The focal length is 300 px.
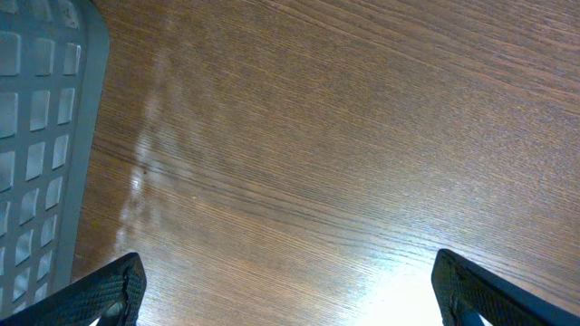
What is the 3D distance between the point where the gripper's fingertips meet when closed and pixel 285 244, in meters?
0.19

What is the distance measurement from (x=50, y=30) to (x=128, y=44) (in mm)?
72

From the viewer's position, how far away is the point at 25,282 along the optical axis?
0.765ft

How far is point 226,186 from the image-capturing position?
0.27 meters

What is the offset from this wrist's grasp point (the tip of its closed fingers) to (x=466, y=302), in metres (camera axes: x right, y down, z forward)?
(0.048, 0.004, -0.017)

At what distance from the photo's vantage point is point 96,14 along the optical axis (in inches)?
9.07

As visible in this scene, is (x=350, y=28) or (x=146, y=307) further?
(x=146, y=307)

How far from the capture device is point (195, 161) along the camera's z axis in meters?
0.27

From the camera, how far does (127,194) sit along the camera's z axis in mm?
284

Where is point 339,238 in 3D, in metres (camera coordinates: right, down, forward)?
(0.044, 0.068, 0.270)

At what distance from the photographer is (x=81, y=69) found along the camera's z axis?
213 millimetres

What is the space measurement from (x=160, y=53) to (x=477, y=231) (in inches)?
12.19

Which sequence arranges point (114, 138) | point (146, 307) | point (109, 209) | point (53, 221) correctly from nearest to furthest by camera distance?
point (53, 221)
point (114, 138)
point (109, 209)
point (146, 307)

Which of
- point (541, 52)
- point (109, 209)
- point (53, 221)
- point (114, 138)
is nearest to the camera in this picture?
point (541, 52)

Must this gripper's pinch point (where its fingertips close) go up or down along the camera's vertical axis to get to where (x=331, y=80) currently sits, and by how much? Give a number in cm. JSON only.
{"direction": "up", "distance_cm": 10.1}

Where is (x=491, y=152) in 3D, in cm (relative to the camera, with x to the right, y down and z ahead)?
(16.1, -0.9, 23.5)

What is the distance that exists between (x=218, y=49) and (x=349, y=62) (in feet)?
0.35

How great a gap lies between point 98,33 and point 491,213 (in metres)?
0.35

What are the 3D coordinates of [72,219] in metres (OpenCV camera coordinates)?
(-0.208, 0.053, 0.277)

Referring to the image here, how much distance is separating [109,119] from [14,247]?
0.12 m

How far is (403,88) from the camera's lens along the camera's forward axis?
230 millimetres

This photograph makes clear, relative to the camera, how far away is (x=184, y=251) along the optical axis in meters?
0.29

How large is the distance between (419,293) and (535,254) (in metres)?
0.10

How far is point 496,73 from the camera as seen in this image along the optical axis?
21.9 cm

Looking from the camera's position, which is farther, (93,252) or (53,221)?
(93,252)

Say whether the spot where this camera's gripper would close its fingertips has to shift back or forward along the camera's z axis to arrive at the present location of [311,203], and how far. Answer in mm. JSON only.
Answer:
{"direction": "forward", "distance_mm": 169}

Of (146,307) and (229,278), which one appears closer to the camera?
(229,278)
